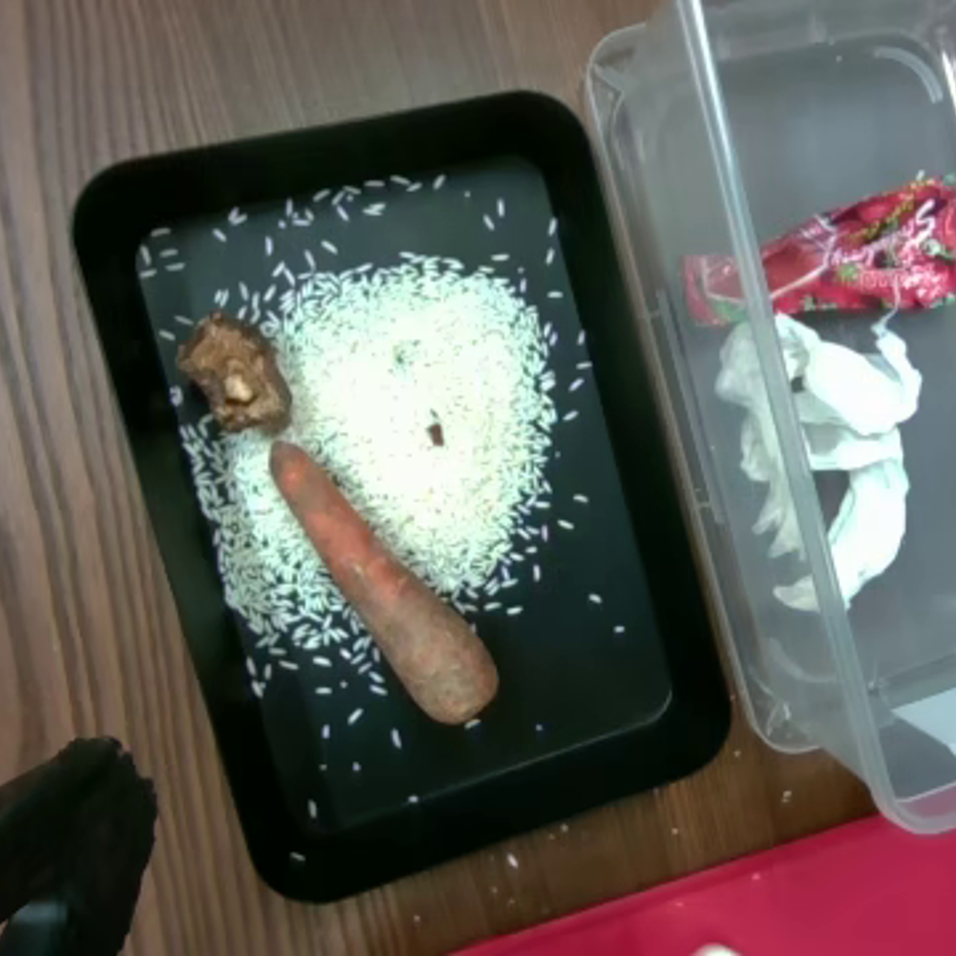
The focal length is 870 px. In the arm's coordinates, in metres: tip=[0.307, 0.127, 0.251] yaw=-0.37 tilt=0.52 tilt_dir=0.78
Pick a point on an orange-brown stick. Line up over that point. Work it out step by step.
Orange-brown stick: at (428, 641)
Where the gripper would land: (414, 575)
Offset right in the image ≈ 0.005 m
Offset up in the image ≈ -0.024 m
Image right, in the arm's axes = (cos(yaw), sin(yaw)) = (cos(-0.37), sin(-0.37)) = (0.932, -0.362)
Image up, in the arm's axes = (-sin(yaw), cos(yaw)) = (0.362, 0.932)
Move = offset right · image right + offset up · image up = 0.005 · (0.932, -0.362) + (-0.024) · (0.362, 0.932) = (-0.004, -0.024) m
Goal = tip + move = (0.307, 0.127) + (-0.004, -0.024) = (0.303, 0.103) m
Distance to move = √((-0.004)² + (-0.024)²) = 0.024 m
Lined up before moving (within 0.02 m)? 0.024 ≥ 0.02, so no
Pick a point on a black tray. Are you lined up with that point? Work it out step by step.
Black tray: at (609, 713)
Where the gripper would land: (414, 575)
Offset right in the image ≈ 0.085 m
Offset up in the image ≈ -0.062 m
Image right, in the arm's axes = (cos(yaw), sin(yaw)) = (cos(-0.37), sin(-0.37)) = (0.932, -0.362)
Image up, in the arm's axes = (-sin(yaw), cos(yaw)) = (0.362, 0.932)
Move = offset right · image right + offset up · image up = 0.085 · (0.932, -0.362) + (-0.062) · (0.362, 0.932) = (0.057, -0.089) m
Goal = tip + move = (0.307, 0.127) + (0.057, -0.089) = (0.364, 0.038) m
Distance to move = √(0.057² + (-0.089)²) = 0.106 m
Lined up (within 0.02 m)? 0.106 ≥ 0.02, so no
